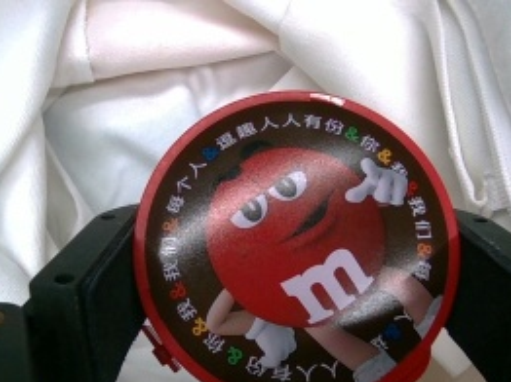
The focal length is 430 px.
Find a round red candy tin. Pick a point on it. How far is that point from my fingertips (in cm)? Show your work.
Where the fingertips would meet: pixel (297, 262), depth ≈ 11.4 cm
Round red candy tin: pixel (297, 238), depth ≈ 7.2 cm
Forward = object depth - fingertip depth = 7.2 - 11.4 = -4.2 cm
Right of the fingertips ≈ -0.3 cm
Down from the fingertips ≈ -0.7 cm
Distance = √(forward² + right² + down²) = √((-4.2)² + (-0.3)² + (-0.7)²) = 4.3 cm
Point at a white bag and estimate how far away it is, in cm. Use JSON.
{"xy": [24, 102], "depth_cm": 16.5}
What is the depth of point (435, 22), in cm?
17.0
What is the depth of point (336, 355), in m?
0.070
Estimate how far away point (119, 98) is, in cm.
20.9
